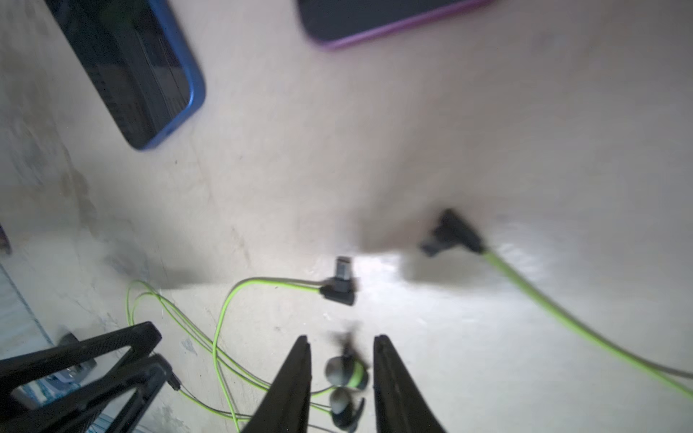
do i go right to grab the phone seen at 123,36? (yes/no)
No
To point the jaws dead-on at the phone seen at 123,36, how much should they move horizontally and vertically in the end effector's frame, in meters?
left by 0.116; up by 0.109
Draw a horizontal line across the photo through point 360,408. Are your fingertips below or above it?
Above
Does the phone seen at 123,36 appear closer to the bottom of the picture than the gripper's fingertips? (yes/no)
No
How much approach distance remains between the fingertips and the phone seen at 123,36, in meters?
0.089
